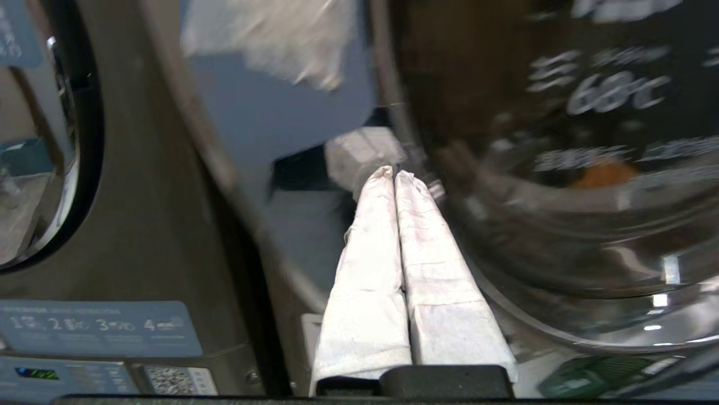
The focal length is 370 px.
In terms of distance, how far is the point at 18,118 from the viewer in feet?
1.17

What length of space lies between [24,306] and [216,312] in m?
0.26

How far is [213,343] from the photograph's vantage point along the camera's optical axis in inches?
19.41

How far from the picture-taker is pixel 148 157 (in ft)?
1.25

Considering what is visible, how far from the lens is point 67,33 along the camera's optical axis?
0.32 meters

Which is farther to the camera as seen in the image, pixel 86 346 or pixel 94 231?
pixel 86 346

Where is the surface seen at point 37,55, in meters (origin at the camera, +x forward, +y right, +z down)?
(0.328, -0.287, -0.134)

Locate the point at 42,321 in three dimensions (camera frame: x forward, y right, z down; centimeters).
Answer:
(49.5, -42.7, 15.5)

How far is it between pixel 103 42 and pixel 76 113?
0.08 meters

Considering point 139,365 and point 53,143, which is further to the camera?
point 139,365

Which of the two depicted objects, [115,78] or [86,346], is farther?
[86,346]

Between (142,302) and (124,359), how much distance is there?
123 millimetres

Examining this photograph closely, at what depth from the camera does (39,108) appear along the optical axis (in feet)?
1.15

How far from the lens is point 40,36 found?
12.62 inches

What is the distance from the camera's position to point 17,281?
0.47 metres

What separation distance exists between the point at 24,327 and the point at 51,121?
330 mm

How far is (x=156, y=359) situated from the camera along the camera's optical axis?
511mm

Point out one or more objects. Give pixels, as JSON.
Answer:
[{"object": "pale latch block", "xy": [359, 154]}]
